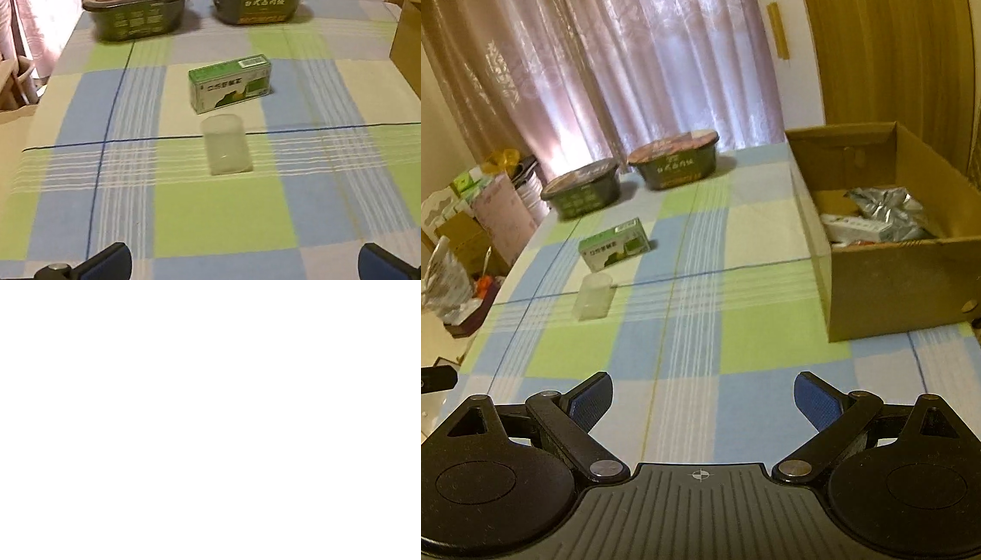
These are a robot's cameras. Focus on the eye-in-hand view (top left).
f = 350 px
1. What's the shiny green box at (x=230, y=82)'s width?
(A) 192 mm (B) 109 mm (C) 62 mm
(C)
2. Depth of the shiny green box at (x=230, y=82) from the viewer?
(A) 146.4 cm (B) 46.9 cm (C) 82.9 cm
(B)
